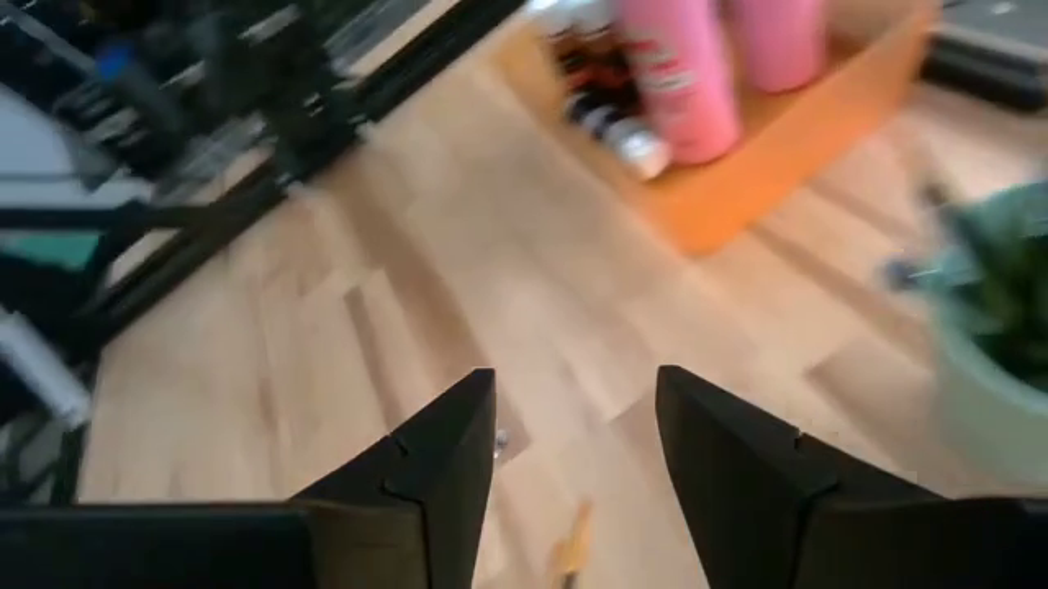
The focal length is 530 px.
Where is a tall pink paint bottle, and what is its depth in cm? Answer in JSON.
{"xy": [672, 26], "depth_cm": 27.9}
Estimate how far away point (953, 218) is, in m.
0.168
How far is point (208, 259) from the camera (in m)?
0.620
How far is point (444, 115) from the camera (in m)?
0.550
